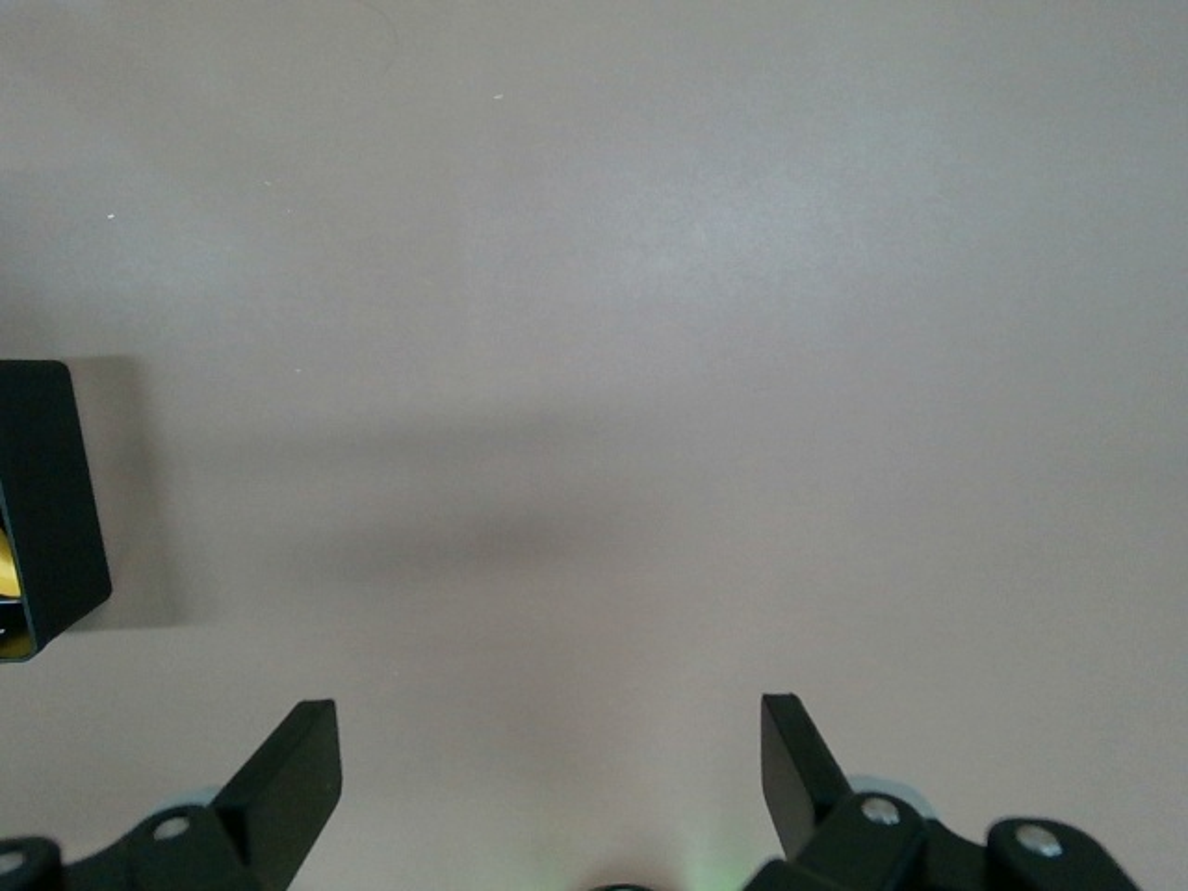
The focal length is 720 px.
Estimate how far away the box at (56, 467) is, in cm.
59.9
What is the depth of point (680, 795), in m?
0.689
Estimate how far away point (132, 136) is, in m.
0.590
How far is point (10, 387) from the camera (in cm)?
54.0
